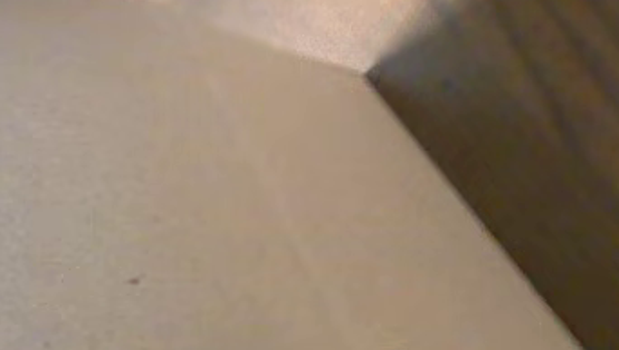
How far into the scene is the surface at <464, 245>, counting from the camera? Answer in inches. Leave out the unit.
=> 7.8
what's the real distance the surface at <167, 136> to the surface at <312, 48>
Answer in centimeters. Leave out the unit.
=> 17.6
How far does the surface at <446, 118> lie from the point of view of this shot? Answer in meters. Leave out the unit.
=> 0.239
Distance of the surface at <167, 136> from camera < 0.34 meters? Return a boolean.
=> true
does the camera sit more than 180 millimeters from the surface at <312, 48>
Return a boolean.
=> true
